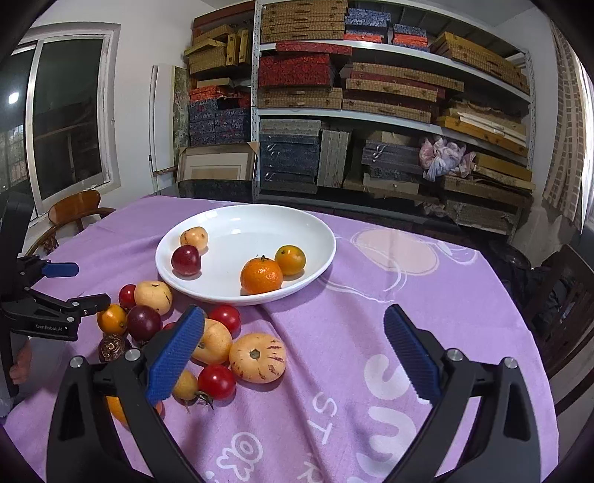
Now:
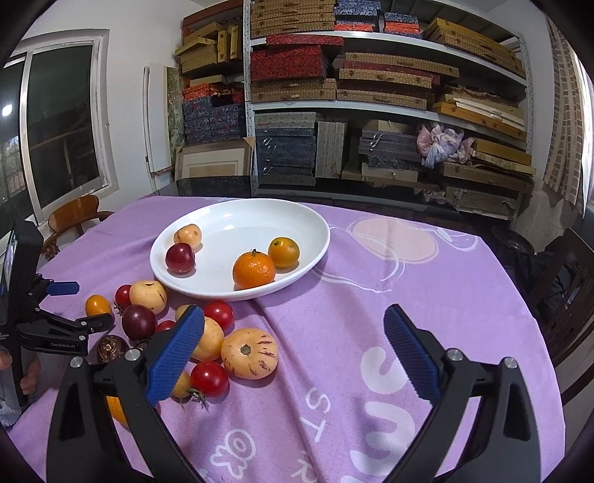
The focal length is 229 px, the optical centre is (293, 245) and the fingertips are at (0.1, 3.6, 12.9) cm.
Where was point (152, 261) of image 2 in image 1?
[158, 261]
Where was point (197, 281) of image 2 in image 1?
[202, 283]
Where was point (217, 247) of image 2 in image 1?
[223, 251]
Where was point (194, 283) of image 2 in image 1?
[200, 286]
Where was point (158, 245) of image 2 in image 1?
[164, 246]
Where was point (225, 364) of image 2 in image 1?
[233, 367]
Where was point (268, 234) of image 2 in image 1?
[274, 240]
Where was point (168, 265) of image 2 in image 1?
[174, 267]
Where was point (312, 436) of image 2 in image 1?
[319, 438]
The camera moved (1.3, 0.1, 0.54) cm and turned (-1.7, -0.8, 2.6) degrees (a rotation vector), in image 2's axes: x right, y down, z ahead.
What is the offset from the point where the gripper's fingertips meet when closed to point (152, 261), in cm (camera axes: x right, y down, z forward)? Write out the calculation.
In image 1: (158, 261)
Lens distortion: too large to triangulate
Depth ≈ 25.9 cm
Right of the camera ≈ -18.4 cm
Down from the camera ≈ 2.1 cm
From the fingertips = (right, down, depth) - fingertips = (-18.4, 2.1, 25.9) - (0.1, 3.6, 12.9) = (-18.5, -1.5, 13.0) cm
Is that point where the fingertips would close? no
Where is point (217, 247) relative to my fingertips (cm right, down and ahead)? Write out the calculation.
In image 1: (223, 251)
Lens distortion: small
With the camera's turn undone = (223, 251) rotated by (1.7, 0.8, -2.6) degrees = (227, 247)
Parallax in x = 227 - 217 = 10 px
Pixels from centre = 227 - 293 = -66 px
Depth = (focal length · move right - pixels from centre · move ahead) / parallax = (229 · 1.3 - (-66) · 0.54) / 10 = (297.7 - (-35.64)) / 10 = 333.34 / 10 = 33.3 cm
Right of the camera ≈ -11.5 cm
Down from the camera ≈ 0.4 cm
From the fingertips = (right, down, depth) - fingertips = (-11.5, 0.4, 33.3) - (0.1, 3.6, 12.9) = (-11.6, -3.2, 20.4) cm
Is that point where the fingertips would close? no
